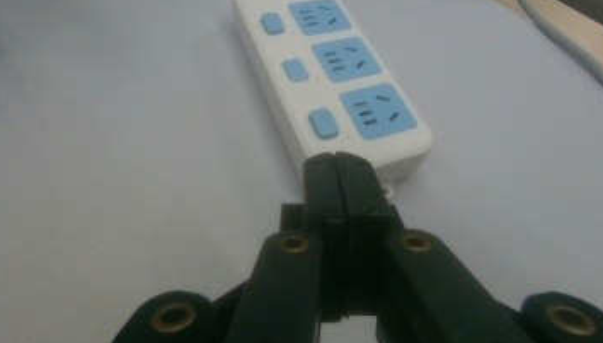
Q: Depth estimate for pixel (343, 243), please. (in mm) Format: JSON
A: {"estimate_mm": 82}
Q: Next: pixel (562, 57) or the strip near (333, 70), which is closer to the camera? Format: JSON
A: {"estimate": "strip near (333, 70)"}
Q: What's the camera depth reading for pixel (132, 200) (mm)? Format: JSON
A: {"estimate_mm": 197}
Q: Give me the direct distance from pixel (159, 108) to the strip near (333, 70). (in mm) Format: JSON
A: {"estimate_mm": 110}
